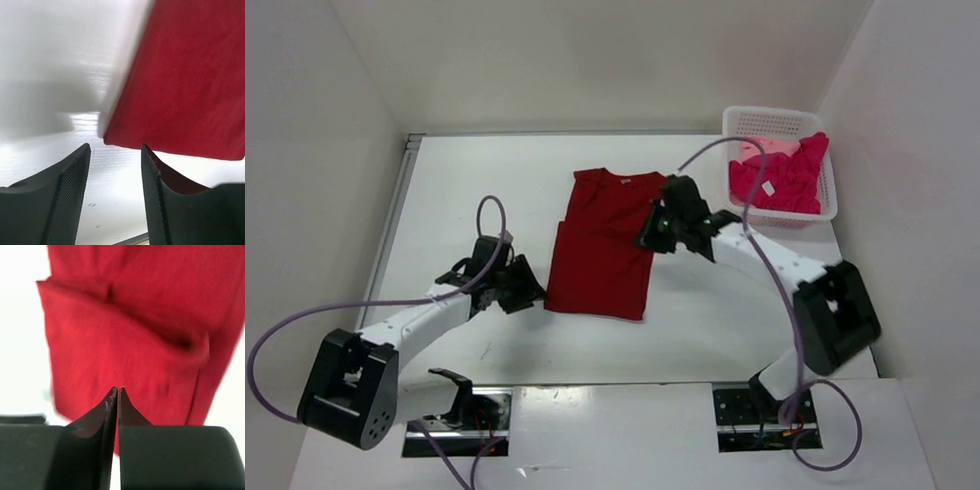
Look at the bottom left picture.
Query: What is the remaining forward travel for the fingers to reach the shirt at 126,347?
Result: 87 millimeters.
